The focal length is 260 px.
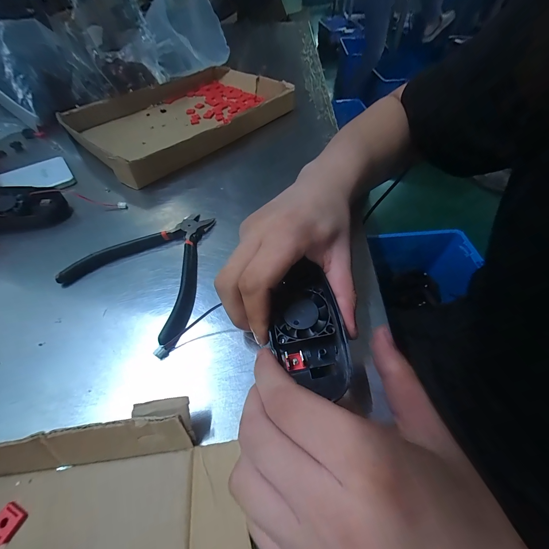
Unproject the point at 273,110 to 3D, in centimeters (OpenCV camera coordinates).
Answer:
(-0.2, -26.3, 42.6)

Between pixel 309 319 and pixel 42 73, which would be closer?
pixel 309 319

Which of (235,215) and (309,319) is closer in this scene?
(309,319)

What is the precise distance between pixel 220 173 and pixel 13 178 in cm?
27.9

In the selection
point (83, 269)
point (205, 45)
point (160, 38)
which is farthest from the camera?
point (205, 45)

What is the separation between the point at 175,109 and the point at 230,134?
7.17 inches

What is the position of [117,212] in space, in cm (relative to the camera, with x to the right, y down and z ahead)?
(-19.2, -7.5, 31.8)

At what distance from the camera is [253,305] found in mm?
162

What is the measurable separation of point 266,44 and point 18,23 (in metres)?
1.018

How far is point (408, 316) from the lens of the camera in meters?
1.018

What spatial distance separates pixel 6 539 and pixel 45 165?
0.406 meters

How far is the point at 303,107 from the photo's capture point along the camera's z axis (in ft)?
1.593

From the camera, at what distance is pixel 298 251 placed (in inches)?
6.71

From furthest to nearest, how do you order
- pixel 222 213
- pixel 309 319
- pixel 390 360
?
pixel 222 213
pixel 309 319
pixel 390 360

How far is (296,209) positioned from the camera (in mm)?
183

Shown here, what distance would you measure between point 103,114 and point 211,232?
14.07 inches

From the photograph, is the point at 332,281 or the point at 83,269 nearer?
the point at 332,281

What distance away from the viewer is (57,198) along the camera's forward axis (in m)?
0.303

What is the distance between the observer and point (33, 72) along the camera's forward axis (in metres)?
0.431

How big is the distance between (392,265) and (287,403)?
3.718 feet

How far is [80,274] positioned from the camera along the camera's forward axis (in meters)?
0.245

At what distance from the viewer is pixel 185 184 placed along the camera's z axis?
1.094ft

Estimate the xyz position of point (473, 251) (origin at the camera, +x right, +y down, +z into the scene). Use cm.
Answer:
(68.7, -7.8, 92.2)
